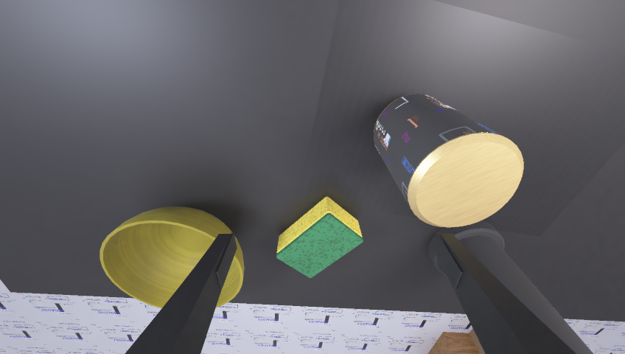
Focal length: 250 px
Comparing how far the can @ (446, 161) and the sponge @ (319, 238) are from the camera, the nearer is the can.
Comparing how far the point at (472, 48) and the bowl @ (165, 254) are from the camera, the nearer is the point at (472, 48).
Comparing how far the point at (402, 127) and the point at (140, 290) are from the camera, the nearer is the point at (402, 127).
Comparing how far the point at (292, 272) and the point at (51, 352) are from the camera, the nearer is the point at (292, 272).
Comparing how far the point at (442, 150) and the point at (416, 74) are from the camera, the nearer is the point at (442, 150).
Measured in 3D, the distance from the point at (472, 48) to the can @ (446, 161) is fourteen centimetres.
